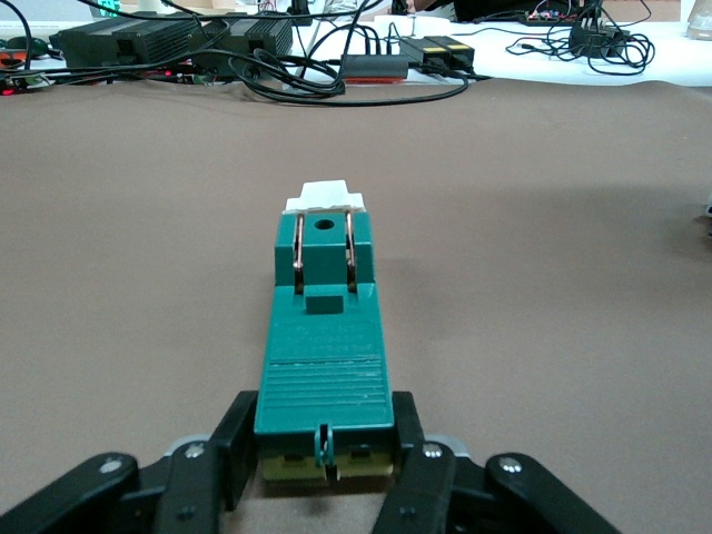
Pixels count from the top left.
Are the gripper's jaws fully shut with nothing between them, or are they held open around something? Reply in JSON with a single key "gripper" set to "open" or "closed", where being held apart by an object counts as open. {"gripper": "open"}
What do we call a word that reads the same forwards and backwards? A word that reads the same both ways is called a palindrome.
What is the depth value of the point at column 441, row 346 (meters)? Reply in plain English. Around 0.197 meters.
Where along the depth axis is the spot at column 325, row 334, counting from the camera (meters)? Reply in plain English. I'd estimate 0.162 meters.
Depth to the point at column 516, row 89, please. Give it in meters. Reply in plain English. Roughly 0.544 meters.
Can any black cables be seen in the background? Yes, quite a few.
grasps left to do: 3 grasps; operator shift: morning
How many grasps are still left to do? 3 grasps
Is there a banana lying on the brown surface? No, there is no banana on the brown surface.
